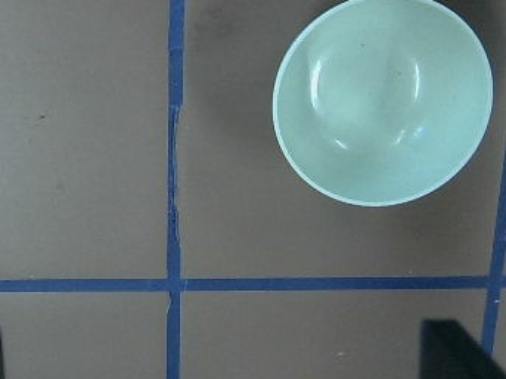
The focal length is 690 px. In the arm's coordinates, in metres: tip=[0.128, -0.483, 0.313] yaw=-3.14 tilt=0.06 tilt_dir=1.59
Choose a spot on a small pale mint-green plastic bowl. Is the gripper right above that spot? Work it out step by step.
Small pale mint-green plastic bowl: at (384, 84)
Going straight down, the gripper lands at: (174, 99)
Error right in the picture ≈ 0.142 m
Error up in the picture ≈ 0.008 m
Picture right, in the arm's axes = (cos(yaw), sin(yaw)) = (cos(-3.14), sin(-3.14)) = (-1.000, -0.002)
Picture up, in the arm's axes = (-sin(yaw), cos(yaw)) = (0.002, -1.000)
Move = error right · picture right + error up · picture up = 0.142 · (-1.000, -0.002) + 0.008 · (0.002, -1.000) = (-0.142, -0.008) m
New position = tip + move = (0.128, -0.483) + (-0.142, -0.008) = (-0.014, -0.491) m
Distance to move = √((-0.142)² + (-0.008)²) = 0.142 m
Lined up (within 0.02 m)? 0.142 ≥ 0.02, so no
